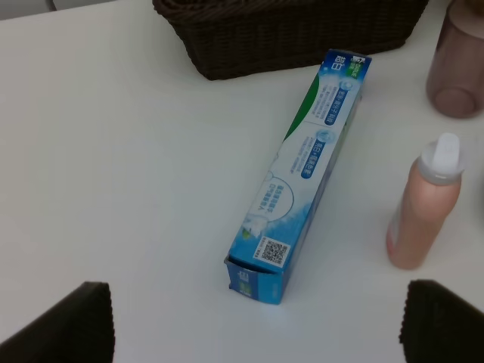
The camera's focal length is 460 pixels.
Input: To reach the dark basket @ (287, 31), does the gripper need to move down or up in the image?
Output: up
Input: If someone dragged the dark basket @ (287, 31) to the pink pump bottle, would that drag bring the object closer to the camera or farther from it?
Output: closer
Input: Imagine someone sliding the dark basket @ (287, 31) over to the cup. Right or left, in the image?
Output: right
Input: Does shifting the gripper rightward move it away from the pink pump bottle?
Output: no
